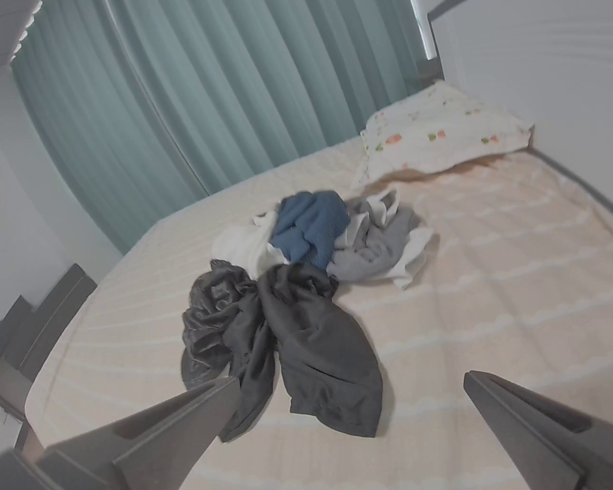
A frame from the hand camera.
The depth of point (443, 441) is 6.4 inches.
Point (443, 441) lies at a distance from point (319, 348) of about 6.5 inches.
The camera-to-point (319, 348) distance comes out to 10.7 inches.
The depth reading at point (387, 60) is 46.2 inches.
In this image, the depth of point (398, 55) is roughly 44.9 inches.
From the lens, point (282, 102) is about 55.0 inches away.
